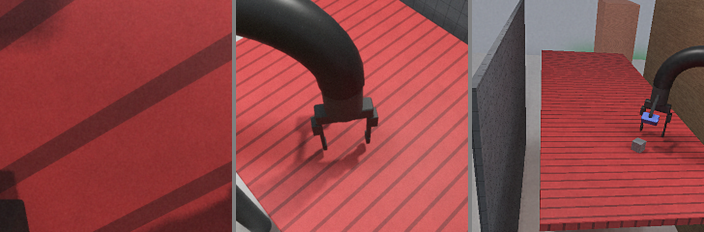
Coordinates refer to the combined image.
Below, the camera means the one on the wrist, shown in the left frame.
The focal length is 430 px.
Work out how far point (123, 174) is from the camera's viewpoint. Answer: 152 mm
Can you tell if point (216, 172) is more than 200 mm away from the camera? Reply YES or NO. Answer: NO
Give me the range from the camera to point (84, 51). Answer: 130 mm
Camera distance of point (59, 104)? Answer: 140 mm
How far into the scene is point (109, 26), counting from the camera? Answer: 125 mm
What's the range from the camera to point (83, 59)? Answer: 131 mm
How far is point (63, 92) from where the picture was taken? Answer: 138 mm
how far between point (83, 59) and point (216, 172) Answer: 60 mm
